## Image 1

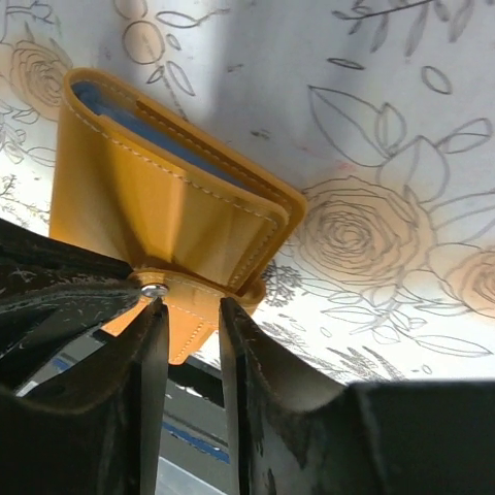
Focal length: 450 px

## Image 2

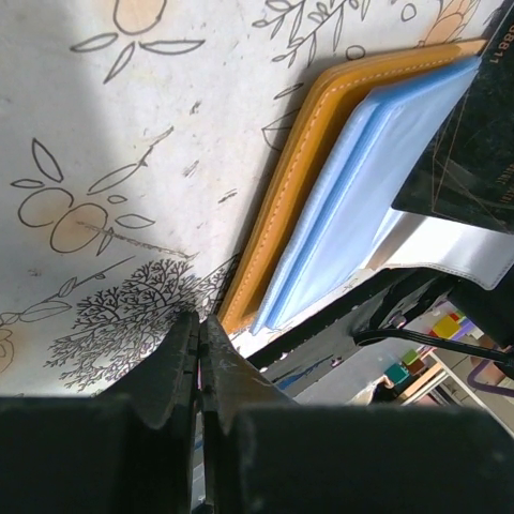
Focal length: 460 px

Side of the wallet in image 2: right.
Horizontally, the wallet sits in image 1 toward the left.
